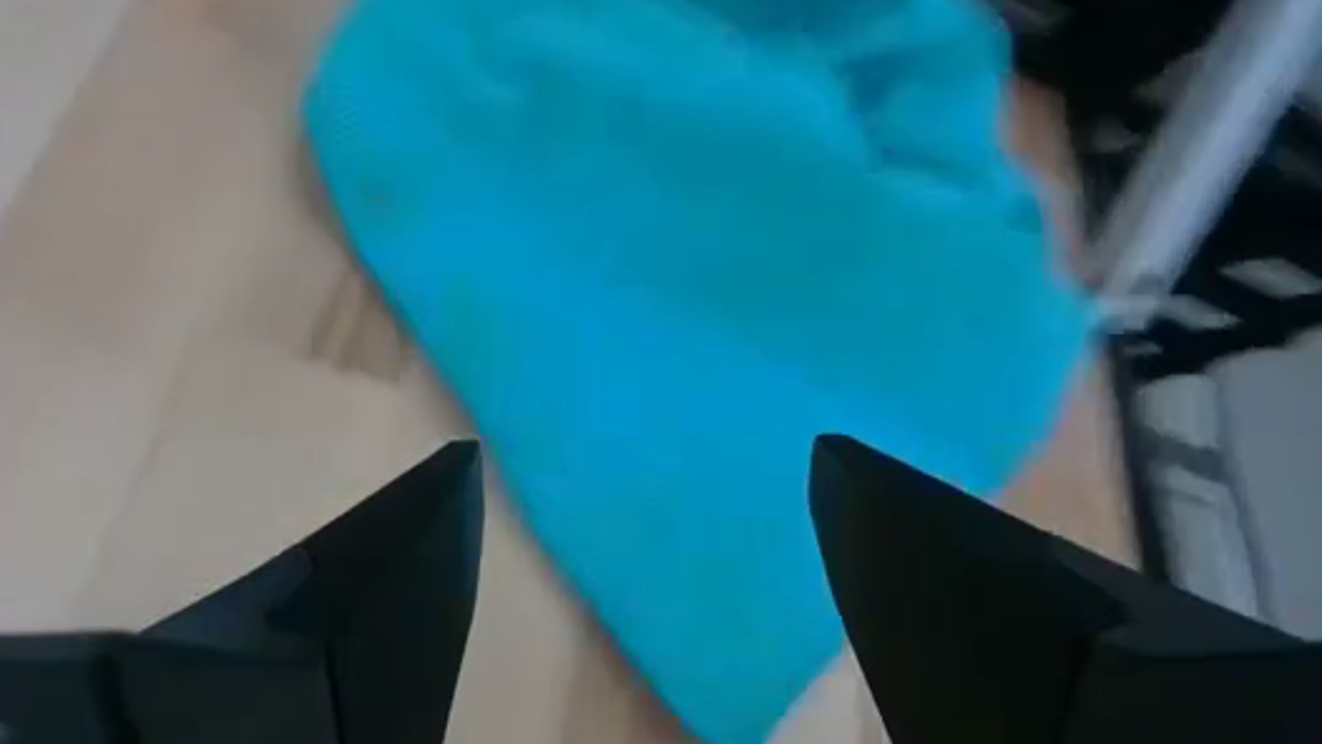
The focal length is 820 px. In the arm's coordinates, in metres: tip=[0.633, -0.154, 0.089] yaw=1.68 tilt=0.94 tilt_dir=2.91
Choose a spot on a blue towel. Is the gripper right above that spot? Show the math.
Blue towel: at (725, 250)
Going straight down, the gripper lands at: (465, 592)
Gap right in the picture ≈ 0.057 m
Gap up in the picture ≈ 0.086 m
Picture right, in the arm's axes = (cos(yaw), sin(yaw)) = (cos(1.68), sin(1.68)) = (-0.109, 0.994)
Picture up, in the arm's axes = (-sin(yaw), cos(yaw)) = (-0.994, -0.109)
Move = gap right * picture right + gap up * picture up = 0.057 * (-0.109, 0.994) + 0.086 * (-0.994, -0.109) = (-0.092, 0.047) m
Goal = tip + move = (0.633, -0.154) + (-0.092, 0.047) = (0.541, -0.107) m
Length of the move = sqrt((-0.092)^2 + 0.047^2) = 0.103 m
Lined up (within 0.02 m)? 0.103 >= 0.02, so no
